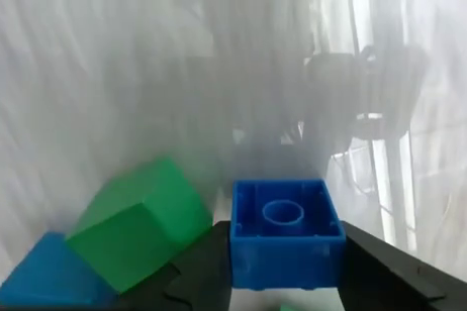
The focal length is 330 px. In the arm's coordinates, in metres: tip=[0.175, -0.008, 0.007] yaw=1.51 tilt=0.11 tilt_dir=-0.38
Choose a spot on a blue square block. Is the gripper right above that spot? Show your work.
Blue square block: at (286, 232)
Going straight down, the gripper lands at: (279, 238)
Gap right in the image ~ 0.001 m
Gap up in the image ~ 0.010 m
Image right, in the arm's axes = (cos(yaw), sin(yaw)) = (cos(1.51), sin(1.51)) = (0.061, 0.998)
Image up, in the arm's axes = (-sin(yaw), cos(yaw)) = (-0.998, 0.061)
Move = gap right * image right + gap up * image up = 0.001 * (0.061, 0.998) + 0.010 * (-0.998, 0.061) = (-0.010, 0.002) m
Target = tip + move = (0.175, -0.008) + (-0.010, 0.002) = (0.165, -0.006) m
Length of the move = sqrt((-0.010)**2 + 0.002**2) = 0.010 m
Lined up (within 0.02 m)? 0.010 < 0.02, so yes
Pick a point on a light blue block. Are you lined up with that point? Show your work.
Light blue block: at (44, 273)
Going straight down, the gripper lands at: (279, 238)
Gap right in the image ~ -0.078 m
Gap up in the image ~ -0.012 m
Image right, in the arm's axes = (cos(yaw), sin(yaw)) = (cos(1.51), sin(1.51)) = (0.061, 0.998)
Image up, in the arm's axes = (-sin(yaw), cos(yaw)) = (-0.998, 0.061)
Move = gap right * image right + gap up * image up = -0.078 * (0.061, 0.998) + (-0.012) * (-0.998, 0.061) = (0.007, -0.079) m
Target = tip + move = (0.175, -0.008) + (0.007, -0.079) = (0.182, -0.087) m
Length of the move = sqrt(0.007**2 + (-0.079)**2) = 0.079 m
Lined up (within 0.02 m)? 0.079 >= 0.02, so no
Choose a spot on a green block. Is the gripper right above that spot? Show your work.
Green block: at (141, 234)
Going straight down, the gripper lands at: (279, 238)
Gap right in the image ~ -0.041 m
Gap up in the image ~ 0.010 m
Image right, in the arm's axes = (cos(yaw), sin(yaw)) = (cos(1.51), sin(1.51)) = (0.061, 0.998)
Image up, in the arm's axes = (-sin(yaw), cos(yaw)) = (-0.998, 0.061)
Move = gap right * image right + gap up * image up = -0.041 * (0.061, 0.998) + 0.010 * (-0.998, 0.061) = (-0.012, -0.040) m
Target = tip + move = (0.175, -0.008) + (-0.012, -0.040) = (0.163, -0.048) m
Length of the move = sqrt((-0.012)**2 + (-0.040)**2) = 0.042 m
Lined up (within 0.02 m)? 0.042 >= 0.02, so no
